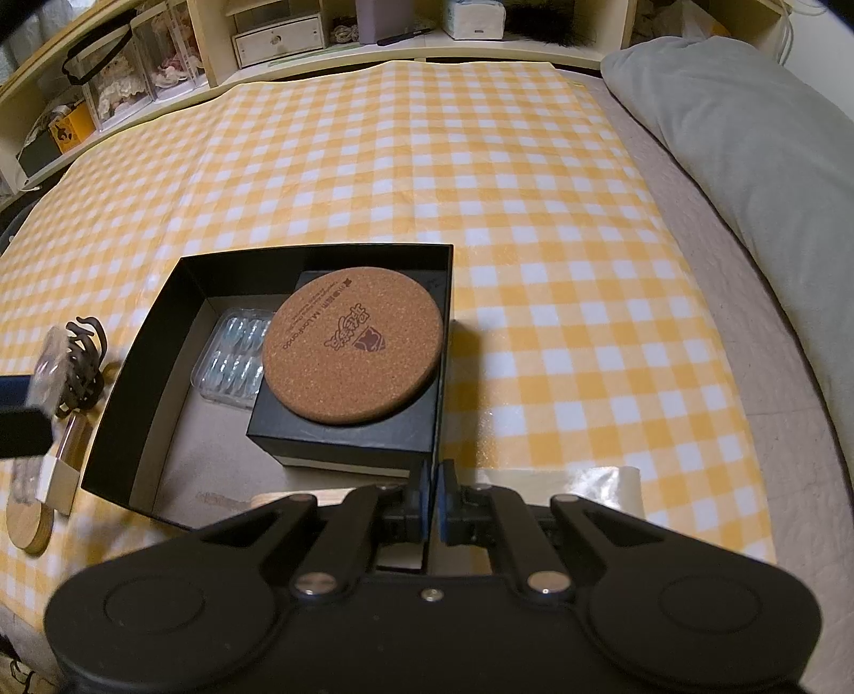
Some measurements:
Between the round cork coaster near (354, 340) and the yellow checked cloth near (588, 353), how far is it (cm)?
16
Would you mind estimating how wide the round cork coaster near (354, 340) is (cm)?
10
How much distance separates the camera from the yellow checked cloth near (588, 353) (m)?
0.26
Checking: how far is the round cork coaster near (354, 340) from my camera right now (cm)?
20
